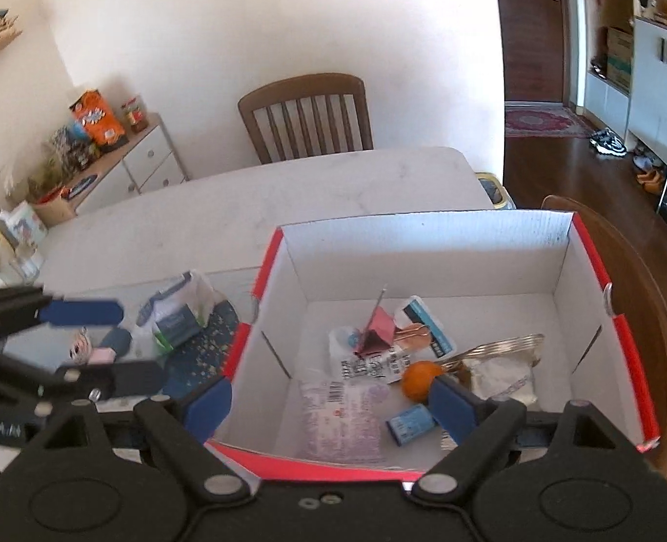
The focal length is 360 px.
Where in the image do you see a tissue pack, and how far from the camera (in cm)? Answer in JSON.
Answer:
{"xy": [179, 310], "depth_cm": 39.0}

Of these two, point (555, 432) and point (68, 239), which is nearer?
point (555, 432)

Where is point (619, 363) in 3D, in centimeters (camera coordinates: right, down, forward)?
(19.1, 5.7, 18.0)

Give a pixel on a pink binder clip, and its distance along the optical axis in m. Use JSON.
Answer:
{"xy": [379, 331], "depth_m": 0.308}

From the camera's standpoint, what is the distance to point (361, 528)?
0.044m

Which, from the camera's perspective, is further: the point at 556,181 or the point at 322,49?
the point at 556,181

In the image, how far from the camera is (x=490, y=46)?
975 millimetres

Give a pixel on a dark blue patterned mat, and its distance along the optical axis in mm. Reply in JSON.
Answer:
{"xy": [208, 342], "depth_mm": 402}

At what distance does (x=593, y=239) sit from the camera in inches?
14.30

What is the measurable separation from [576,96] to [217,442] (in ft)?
10.573

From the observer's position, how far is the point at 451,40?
3.238ft

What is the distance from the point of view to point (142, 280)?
0.522 metres

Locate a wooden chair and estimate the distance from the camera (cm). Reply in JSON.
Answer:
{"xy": [309, 112], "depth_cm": 119.9}

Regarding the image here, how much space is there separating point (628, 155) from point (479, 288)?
249.3 cm

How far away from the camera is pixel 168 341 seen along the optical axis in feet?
1.265

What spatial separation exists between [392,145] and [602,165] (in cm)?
156.7

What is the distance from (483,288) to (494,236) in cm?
6.8

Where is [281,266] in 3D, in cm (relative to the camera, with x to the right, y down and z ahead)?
(-4.8, -0.4, 33.5)

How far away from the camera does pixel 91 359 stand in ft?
1.333

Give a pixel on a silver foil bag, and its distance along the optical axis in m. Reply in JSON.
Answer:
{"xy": [499, 367], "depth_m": 0.257}

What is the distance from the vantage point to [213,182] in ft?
2.312

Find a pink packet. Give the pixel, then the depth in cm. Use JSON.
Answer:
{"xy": [339, 415], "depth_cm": 25.4}

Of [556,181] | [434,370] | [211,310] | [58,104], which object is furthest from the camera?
[556,181]
